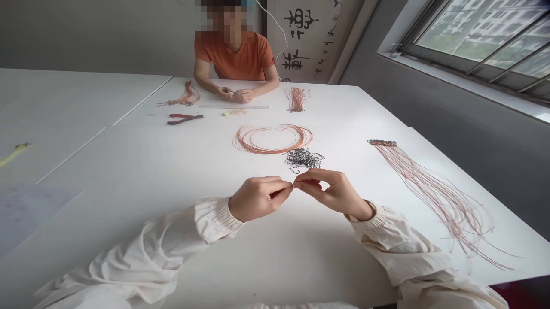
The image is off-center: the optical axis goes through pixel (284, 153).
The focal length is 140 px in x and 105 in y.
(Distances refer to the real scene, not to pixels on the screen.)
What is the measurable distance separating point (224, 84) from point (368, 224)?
1086 millimetres

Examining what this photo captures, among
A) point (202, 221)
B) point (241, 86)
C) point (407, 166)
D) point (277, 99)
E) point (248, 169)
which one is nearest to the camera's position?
point (202, 221)

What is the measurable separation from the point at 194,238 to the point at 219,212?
6.6 centimetres

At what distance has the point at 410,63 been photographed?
826 millimetres

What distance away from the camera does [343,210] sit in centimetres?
20.7

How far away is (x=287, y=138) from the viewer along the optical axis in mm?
498

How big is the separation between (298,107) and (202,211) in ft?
2.18

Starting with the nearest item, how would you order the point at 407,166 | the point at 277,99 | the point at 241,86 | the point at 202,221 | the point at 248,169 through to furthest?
the point at 202,221 < the point at 248,169 < the point at 407,166 < the point at 277,99 < the point at 241,86

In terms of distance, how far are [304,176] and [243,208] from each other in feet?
0.38

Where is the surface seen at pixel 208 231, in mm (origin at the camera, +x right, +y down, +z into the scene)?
(-103, 140, 184)

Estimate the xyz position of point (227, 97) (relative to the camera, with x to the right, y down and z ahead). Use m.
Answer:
(-0.258, -0.342, 0.618)

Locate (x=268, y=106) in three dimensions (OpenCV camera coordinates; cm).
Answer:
(-7.4, -30.7, 65.6)

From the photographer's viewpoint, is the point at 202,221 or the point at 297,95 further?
the point at 297,95

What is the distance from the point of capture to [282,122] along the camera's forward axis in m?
0.60

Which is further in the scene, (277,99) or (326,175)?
(277,99)

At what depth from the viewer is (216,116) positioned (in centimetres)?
56.6

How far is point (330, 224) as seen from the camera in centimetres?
29.8

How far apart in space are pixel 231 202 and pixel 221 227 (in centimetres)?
4.3

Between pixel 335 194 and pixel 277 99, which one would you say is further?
pixel 277 99

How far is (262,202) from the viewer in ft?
0.66

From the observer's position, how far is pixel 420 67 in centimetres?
78.2

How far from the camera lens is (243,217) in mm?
205

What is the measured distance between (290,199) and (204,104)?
0.65 meters
